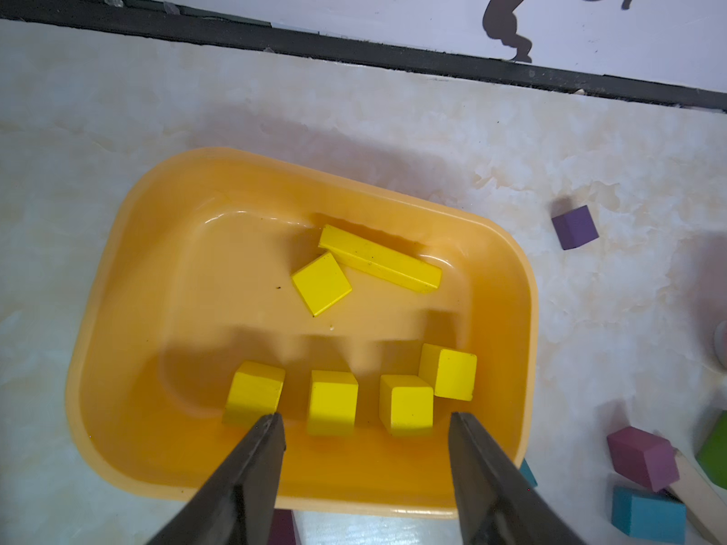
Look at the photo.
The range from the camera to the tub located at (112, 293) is fifteen centimetres.
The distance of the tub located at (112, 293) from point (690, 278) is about fifty centimetres.
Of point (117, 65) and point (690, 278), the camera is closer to point (117, 65).
